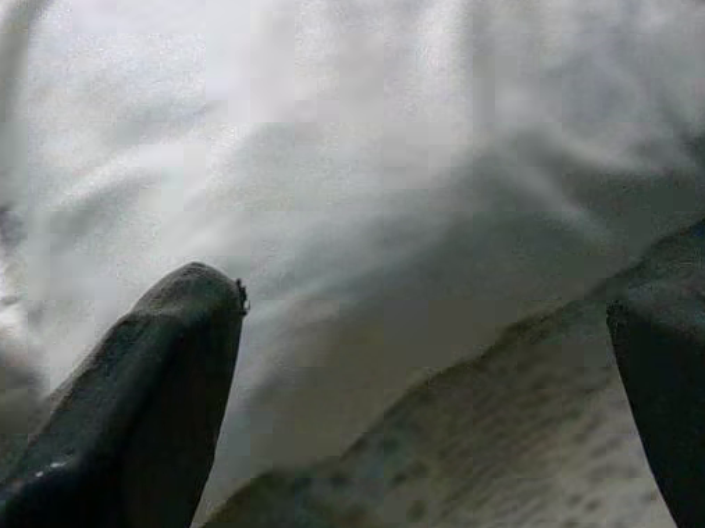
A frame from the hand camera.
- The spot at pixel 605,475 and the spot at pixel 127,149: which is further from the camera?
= spot at pixel 605,475
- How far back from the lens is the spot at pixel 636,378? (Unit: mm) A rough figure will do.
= 92
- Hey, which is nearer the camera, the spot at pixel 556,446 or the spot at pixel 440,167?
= spot at pixel 440,167
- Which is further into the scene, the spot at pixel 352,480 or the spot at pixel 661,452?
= spot at pixel 352,480
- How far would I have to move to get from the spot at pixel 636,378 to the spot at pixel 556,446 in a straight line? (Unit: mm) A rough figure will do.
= 246
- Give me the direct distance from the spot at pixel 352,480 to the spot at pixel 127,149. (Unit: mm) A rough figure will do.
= 180
